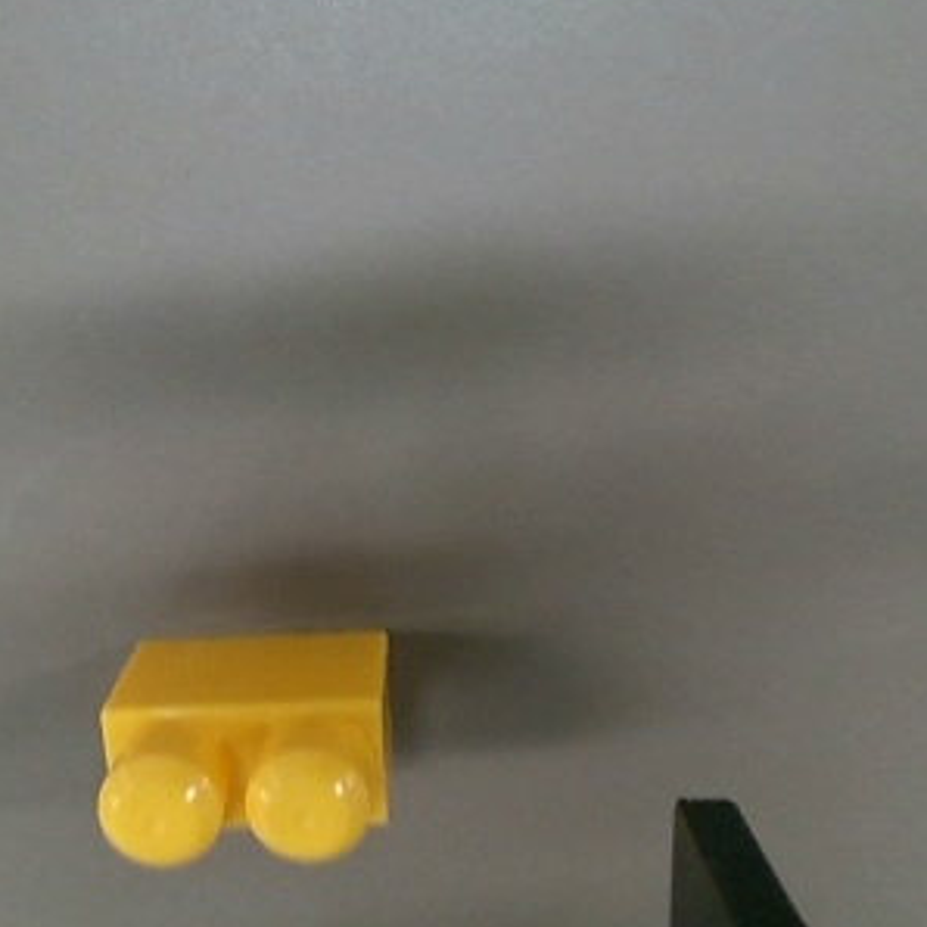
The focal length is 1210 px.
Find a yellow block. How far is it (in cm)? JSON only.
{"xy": [250, 745], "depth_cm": 26.1}
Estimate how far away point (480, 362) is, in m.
0.283
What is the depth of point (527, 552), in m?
0.293
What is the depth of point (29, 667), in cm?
30.1
